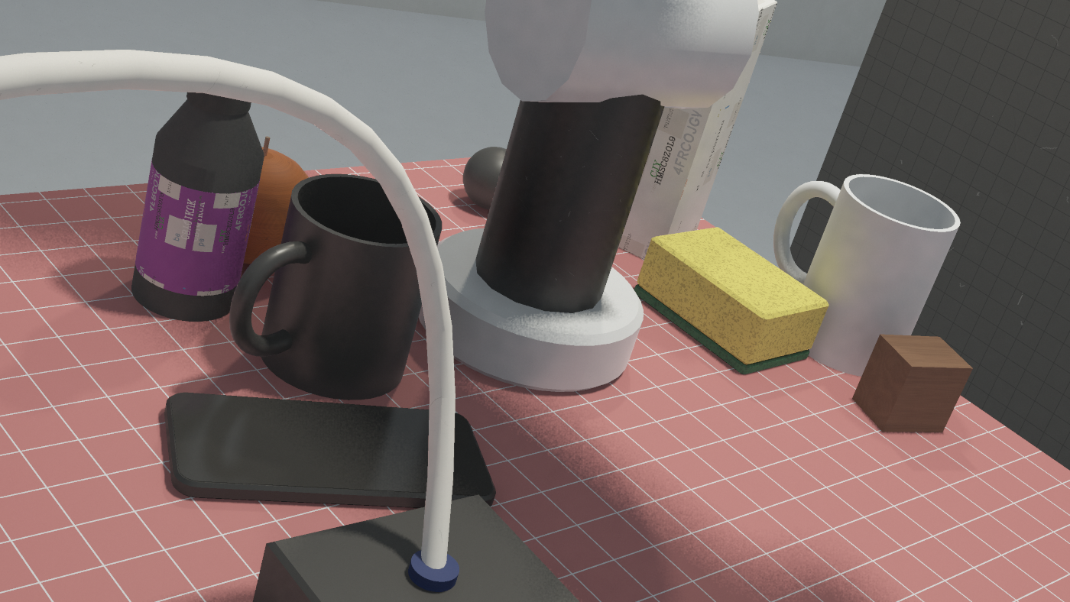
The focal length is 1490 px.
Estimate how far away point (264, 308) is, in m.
0.765
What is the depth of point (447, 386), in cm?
55.8
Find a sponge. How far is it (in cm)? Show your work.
Pixel: (731, 299)
Edge pixels: (649, 246), (808, 353)
Apparent size = √((808 - 649)² + (353 - 246)²) = 192 px
True size ≈ 11.2 cm
Depth = focal length × true size / apparent size = 1490 × 11.2 / 192 = 86.9 cm
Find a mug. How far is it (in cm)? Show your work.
Pixel: (868, 262)
Edge pixels: (808, 355), (887, 178)
Apparent size = √((887 - 808)² + (355 - 178)²) = 194 px
True size ≈ 11.7 cm
Depth = focal length × true size / apparent size = 1490 × 11.7 / 194 = 89.9 cm
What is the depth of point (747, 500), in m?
0.728
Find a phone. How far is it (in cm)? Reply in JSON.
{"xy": [311, 451], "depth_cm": 65.2}
